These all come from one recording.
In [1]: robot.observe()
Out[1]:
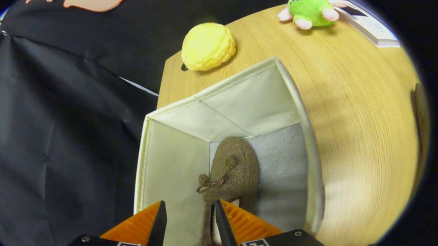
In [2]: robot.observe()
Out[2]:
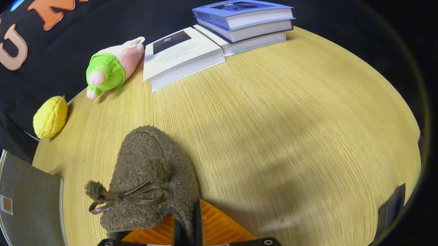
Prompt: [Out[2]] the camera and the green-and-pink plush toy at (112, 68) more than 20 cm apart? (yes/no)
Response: yes

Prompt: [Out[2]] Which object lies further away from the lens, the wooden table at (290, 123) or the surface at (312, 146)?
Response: the wooden table at (290, 123)

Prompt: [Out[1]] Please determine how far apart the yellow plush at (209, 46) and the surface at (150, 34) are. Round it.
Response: about 45 cm

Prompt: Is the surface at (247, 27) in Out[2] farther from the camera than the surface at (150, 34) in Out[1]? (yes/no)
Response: no

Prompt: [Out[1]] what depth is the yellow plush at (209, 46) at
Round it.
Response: about 38 cm

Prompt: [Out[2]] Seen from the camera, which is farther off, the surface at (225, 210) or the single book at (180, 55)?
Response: the single book at (180, 55)

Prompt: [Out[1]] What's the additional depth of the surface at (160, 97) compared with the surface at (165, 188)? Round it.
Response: about 39 cm

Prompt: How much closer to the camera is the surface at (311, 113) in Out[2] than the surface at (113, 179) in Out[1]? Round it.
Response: 46 cm

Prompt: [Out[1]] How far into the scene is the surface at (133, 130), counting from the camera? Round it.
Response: about 86 cm

